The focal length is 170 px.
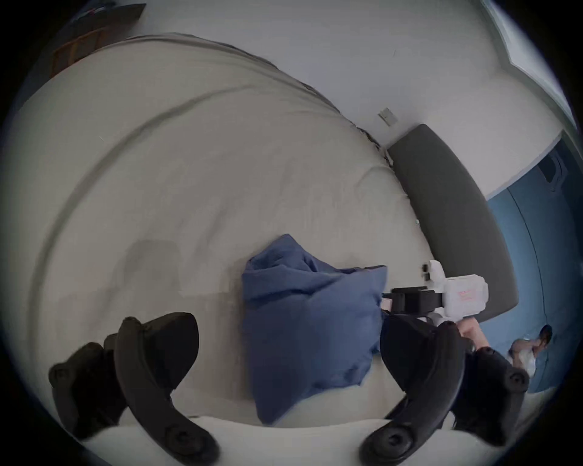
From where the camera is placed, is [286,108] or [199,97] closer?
[199,97]

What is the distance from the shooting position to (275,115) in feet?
1.106

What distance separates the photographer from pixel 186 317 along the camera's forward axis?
0.067 meters

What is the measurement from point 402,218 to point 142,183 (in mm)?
783

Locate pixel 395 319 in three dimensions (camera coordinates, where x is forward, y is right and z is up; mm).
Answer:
(74, 55, -46)

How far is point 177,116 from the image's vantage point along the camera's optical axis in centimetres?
17.3

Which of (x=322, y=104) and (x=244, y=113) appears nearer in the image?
(x=244, y=113)

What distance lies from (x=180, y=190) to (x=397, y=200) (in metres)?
0.823

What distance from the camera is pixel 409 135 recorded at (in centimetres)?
109.1

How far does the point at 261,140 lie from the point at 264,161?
0.056 metres

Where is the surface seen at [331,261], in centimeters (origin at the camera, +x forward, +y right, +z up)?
(23.7, 5.6, -3.9)

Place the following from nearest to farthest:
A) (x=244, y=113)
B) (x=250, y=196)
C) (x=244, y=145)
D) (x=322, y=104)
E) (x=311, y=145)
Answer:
(x=250, y=196) → (x=244, y=145) → (x=244, y=113) → (x=311, y=145) → (x=322, y=104)

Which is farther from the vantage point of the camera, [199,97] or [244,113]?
[244,113]

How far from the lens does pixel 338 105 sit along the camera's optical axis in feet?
3.247

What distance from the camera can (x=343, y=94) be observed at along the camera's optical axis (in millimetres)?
908

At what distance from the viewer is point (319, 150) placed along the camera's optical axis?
379 mm

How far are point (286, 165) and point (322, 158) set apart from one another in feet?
0.452

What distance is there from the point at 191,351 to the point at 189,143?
21.7cm

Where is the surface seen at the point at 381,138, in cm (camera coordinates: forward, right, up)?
(122.4, 77.9, 82.7)

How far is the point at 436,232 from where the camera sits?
837mm

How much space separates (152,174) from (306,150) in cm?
29.5

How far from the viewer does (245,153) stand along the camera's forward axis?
0.731ft

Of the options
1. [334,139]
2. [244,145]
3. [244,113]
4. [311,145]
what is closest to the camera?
[244,145]
